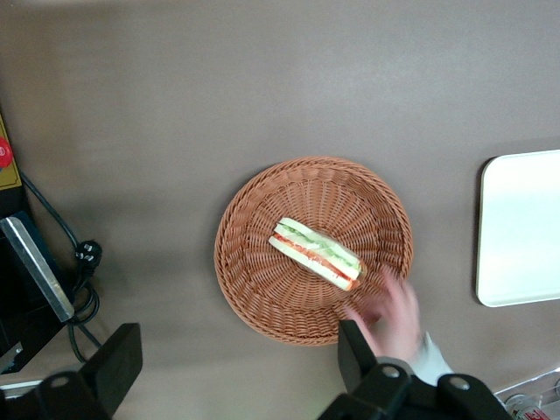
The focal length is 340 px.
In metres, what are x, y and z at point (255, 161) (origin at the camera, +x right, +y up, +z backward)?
(-0.041, 0.080, -0.514)

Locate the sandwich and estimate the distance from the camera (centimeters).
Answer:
[315,254], 46.1 centimeters

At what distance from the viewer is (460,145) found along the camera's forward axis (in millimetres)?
530

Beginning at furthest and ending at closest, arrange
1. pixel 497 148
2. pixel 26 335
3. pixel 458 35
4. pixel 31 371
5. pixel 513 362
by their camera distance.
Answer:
pixel 513 362, pixel 31 371, pixel 497 148, pixel 458 35, pixel 26 335

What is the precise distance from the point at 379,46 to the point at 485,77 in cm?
17.1

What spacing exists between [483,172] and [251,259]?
39.4 centimetres

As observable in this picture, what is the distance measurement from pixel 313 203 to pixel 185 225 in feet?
0.663

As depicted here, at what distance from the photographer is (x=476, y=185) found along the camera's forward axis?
548 mm

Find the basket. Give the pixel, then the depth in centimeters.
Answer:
(254, 289), 54.5 centimeters

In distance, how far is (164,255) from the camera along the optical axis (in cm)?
54.0

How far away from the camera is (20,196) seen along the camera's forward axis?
0.491 meters

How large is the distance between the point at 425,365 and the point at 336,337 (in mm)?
159

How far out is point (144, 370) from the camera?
0.588m

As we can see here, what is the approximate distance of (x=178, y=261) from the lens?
544 mm

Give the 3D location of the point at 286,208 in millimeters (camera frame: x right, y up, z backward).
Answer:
(7, 9, -523)

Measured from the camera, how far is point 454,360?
626 millimetres

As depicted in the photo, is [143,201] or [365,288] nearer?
[143,201]

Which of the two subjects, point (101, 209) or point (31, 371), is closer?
point (101, 209)

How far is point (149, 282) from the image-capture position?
1.801ft
